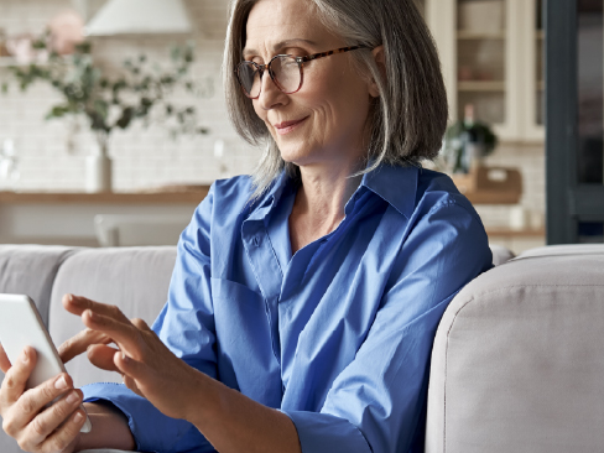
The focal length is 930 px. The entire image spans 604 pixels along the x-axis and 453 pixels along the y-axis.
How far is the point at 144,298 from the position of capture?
5.37 feet

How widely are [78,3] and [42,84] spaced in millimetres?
651

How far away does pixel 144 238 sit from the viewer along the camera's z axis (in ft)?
11.8

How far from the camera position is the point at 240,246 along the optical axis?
1364mm

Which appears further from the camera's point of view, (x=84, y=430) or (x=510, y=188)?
(x=510, y=188)

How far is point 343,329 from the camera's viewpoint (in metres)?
1.22

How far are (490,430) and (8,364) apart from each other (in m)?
0.57

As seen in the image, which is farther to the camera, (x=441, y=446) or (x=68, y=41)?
(x=68, y=41)

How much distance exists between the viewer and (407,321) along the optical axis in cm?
113

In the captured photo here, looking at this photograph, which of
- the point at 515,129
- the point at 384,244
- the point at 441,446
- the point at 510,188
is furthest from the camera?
the point at 515,129

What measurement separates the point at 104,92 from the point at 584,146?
5258mm

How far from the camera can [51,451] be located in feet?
3.51

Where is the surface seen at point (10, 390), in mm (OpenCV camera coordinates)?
(-334, 188, 1052)

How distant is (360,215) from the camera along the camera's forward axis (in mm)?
1296

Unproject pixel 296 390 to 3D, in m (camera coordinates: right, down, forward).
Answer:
(-0.01, 0.21, 1.21)

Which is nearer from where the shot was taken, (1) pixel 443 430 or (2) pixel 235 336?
(1) pixel 443 430

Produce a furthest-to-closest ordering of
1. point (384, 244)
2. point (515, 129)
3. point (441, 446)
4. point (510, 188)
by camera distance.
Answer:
point (515, 129), point (510, 188), point (384, 244), point (441, 446)

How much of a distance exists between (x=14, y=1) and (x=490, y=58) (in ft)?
11.3

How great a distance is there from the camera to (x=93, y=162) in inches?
165

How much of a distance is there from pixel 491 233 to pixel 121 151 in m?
2.65

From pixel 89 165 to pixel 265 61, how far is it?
304 centimetres

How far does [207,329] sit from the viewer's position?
1.33 meters

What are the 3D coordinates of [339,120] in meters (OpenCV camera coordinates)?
(0.05, -0.15, 1.34)
